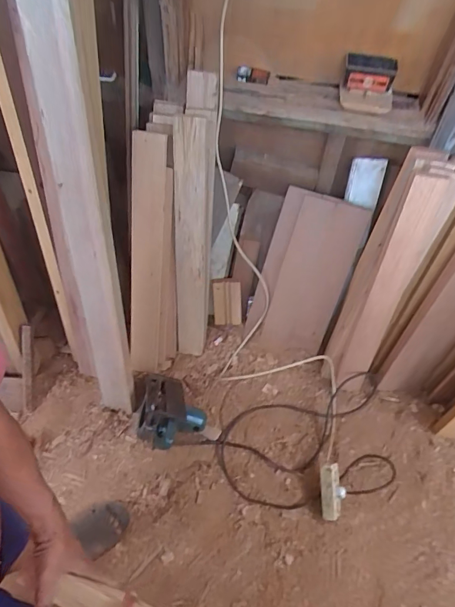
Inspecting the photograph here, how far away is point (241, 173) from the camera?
1370 millimetres

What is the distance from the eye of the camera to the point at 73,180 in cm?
86.3

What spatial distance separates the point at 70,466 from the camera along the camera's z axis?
1.290 m

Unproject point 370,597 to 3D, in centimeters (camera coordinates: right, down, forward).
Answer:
(41.4, 85.3, 115.9)

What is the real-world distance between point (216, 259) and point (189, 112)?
0.575 metres

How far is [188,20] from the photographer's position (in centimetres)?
99.1

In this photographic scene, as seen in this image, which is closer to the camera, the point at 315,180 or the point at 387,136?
the point at 387,136

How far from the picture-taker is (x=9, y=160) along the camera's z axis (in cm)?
135.0

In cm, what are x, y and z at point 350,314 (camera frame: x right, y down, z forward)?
(43.4, 4.0, 140.8)

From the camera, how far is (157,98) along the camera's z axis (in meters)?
1.171

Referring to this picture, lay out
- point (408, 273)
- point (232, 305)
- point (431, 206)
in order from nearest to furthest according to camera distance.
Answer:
point (431, 206) < point (408, 273) < point (232, 305)

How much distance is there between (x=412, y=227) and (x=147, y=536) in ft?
3.910

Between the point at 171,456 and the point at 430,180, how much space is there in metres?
1.113

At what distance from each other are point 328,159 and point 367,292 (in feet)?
1.487

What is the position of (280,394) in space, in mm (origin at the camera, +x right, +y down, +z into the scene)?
(193, 330, 1450)

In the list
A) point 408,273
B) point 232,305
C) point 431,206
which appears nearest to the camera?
point 431,206

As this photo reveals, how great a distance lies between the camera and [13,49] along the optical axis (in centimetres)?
79.1

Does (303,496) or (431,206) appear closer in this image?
(431,206)

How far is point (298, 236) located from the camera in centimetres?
146.8

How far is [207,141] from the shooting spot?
110.4cm

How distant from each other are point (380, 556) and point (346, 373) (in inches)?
22.07

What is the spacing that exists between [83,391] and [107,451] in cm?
22.5
